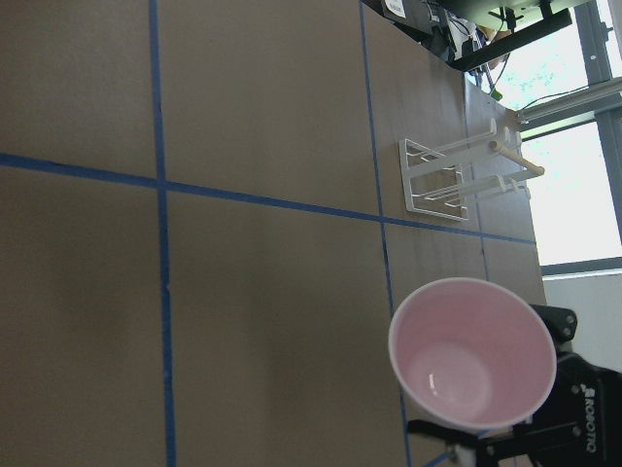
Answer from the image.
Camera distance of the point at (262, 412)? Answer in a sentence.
Looking through the camera, the point at (262, 412) is about 0.505 metres away.

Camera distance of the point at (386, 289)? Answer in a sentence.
Looking through the camera, the point at (386, 289) is about 0.724 metres away.

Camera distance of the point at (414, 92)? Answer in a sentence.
Looking through the camera, the point at (414, 92) is about 0.913 metres away.

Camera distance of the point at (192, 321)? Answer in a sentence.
Looking through the camera, the point at (192, 321) is about 0.460 metres away.

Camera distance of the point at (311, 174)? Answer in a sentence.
Looking through the camera, the point at (311, 174) is about 0.634 metres away.

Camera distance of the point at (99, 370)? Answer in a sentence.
Looking through the camera, the point at (99, 370) is about 0.386 metres away.

